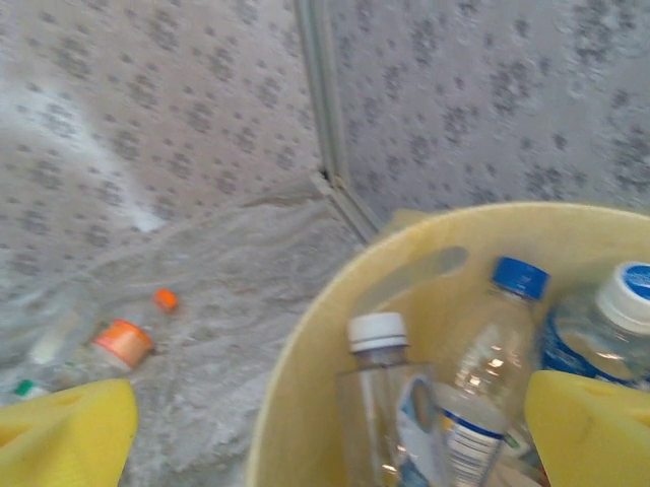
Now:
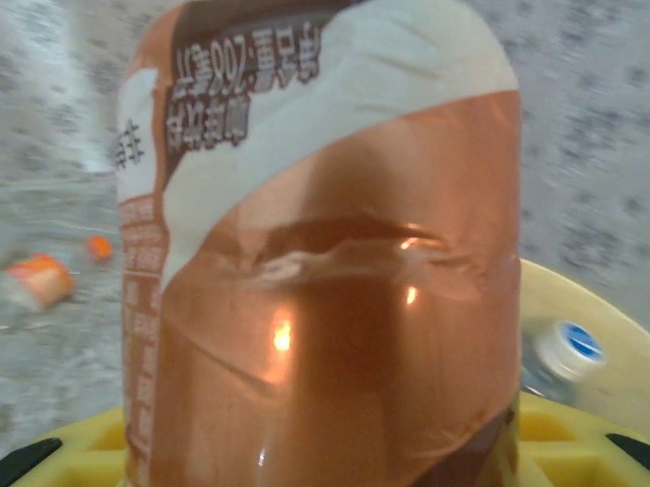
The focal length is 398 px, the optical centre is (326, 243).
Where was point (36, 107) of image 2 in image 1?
[83, 192]
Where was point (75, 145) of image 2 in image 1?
[126, 213]
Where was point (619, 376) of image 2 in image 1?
out of view
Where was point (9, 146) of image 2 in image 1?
[77, 232]
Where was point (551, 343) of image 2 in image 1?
[610, 297]
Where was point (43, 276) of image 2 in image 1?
[122, 340]
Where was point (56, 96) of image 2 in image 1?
[95, 177]
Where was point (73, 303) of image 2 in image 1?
[158, 355]
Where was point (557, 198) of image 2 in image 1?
[588, 113]
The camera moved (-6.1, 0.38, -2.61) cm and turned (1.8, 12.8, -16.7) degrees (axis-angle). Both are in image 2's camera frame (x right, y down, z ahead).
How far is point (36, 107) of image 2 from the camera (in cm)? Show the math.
In image 1: (83, 192)
Lens distortion: small
Corrected for the turn = (83, 192) rotated by (-1.8, -12.8, 16.7) degrees = (-27, 103)
Shift in x = -27 - 36 = -63 px
Pixels from centre = -27 - 326 = -353 px
Depth = (focal length × move right - pixels from centre × move ahead) / shift = (398 × (-6.1) - (-353) × (-2.61)) / (-63) = (-2427.8 - 921.33) / (-63) = -3349.13 / (-63) = 53.2 cm
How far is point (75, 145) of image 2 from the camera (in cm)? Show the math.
In image 1: (126, 213)
Lens distortion: small
Corrected for the turn = (126, 213) rotated by (-1.8, -12.8, 16.7) degrees = (20, 143)
Shift in x = 20 - 75 = -55 px
Pixels from centre = 20 - 326 = -306 px
Depth = (focal length × move right - pixels from centre × move ahead) / shift = (398 × (-6.1) - (-306) × (-2.61)) / (-55) = (-2427.8 - 798.66) / (-55) = -3226.46 / (-55) = 58.7 cm
